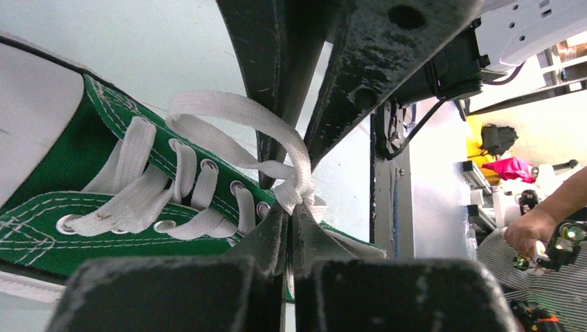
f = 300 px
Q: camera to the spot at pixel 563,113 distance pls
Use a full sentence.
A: Looking through the camera, the spot at pixel 563,113 is about 11.5 feet away.
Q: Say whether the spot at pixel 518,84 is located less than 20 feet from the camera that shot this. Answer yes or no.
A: Yes.
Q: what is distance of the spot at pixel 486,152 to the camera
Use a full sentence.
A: The spot at pixel 486,152 lies at roughly 12.9 feet from the camera.
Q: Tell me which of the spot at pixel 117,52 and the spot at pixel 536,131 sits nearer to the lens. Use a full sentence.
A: Of the two, the spot at pixel 117,52 and the spot at pixel 536,131, the one nearest the camera is the spot at pixel 117,52.
